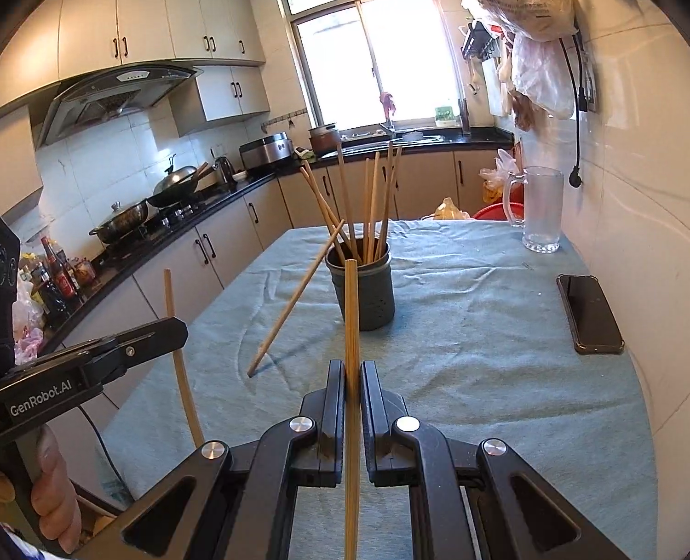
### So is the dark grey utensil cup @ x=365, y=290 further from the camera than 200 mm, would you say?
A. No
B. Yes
B

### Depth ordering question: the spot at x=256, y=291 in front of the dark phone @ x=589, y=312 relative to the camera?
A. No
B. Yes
A

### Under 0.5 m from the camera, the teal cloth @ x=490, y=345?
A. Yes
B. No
A

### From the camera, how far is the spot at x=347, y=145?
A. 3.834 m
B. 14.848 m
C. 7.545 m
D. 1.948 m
D

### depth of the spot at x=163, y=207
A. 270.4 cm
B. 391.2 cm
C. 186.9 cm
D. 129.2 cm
D

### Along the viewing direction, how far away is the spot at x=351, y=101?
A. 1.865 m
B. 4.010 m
A

